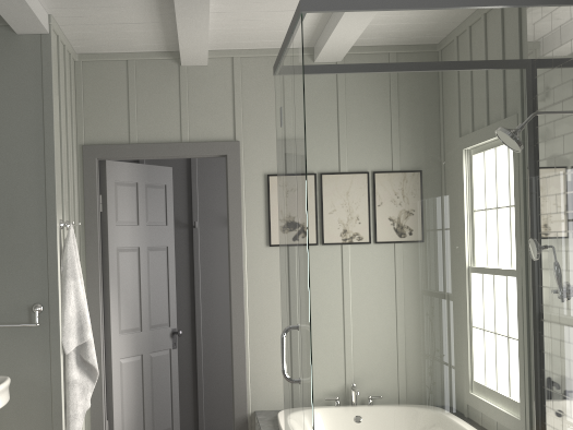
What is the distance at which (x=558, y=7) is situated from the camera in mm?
3423

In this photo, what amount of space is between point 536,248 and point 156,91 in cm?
337

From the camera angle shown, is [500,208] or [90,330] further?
[90,330]

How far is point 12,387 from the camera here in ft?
16.5

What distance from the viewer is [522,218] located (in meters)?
3.39

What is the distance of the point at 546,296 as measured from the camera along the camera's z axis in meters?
3.39

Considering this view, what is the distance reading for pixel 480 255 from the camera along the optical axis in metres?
3.37

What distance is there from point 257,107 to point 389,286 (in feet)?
10.1

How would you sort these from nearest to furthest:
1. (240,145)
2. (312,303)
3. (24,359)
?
(312,303) < (24,359) < (240,145)

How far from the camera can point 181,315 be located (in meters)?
7.43

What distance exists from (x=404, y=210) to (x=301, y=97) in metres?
0.53

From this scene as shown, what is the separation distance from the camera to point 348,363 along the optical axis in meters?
3.32

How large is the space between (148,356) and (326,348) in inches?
134

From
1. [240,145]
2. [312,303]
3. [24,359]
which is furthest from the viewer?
[240,145]

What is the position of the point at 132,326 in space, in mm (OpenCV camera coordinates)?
(-1025, 746, 6352)

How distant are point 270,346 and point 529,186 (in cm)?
308

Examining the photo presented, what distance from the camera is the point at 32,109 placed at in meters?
5.08

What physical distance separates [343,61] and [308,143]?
30cm

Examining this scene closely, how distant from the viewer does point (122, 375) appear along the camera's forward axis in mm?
6223

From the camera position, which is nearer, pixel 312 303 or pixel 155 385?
pixel 312 303

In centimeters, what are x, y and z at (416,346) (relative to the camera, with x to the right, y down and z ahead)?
(44, 45, 334)

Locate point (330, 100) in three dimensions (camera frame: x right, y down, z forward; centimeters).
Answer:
(15, -39, 335)
